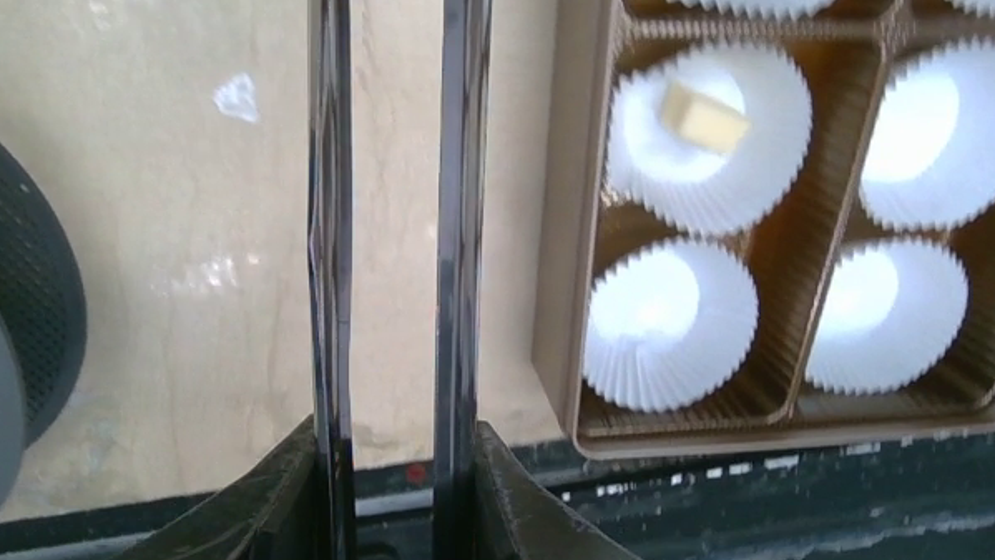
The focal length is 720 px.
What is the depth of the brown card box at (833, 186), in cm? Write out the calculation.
Real span ≈ 17.4 cm
Edges: (833, 4), (833, 442)
Span in pixels = 442 - 4 = 438 px
Distance = focal length · real span / span in pixels = 720 · 17.4 / 438 = 28.6 cm
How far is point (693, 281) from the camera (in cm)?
29.9
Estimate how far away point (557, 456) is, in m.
0.360
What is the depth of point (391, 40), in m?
0.264
